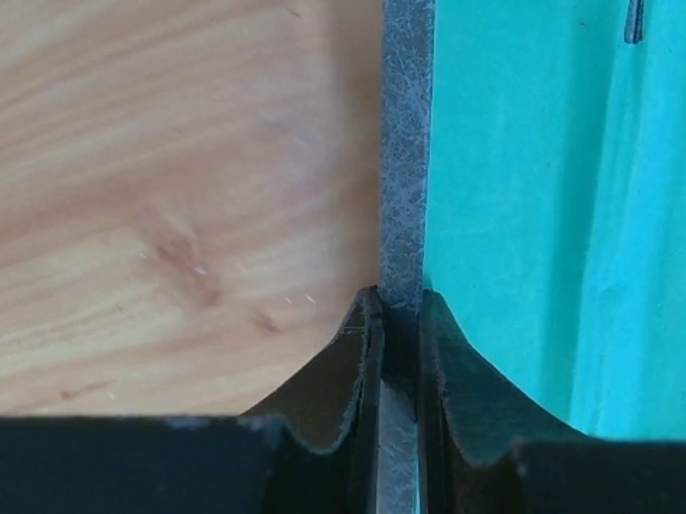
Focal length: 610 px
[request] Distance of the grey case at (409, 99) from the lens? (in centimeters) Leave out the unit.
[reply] 12.9
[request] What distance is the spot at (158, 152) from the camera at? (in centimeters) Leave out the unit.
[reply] 18.1
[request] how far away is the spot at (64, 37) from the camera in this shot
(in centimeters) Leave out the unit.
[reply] 17.1
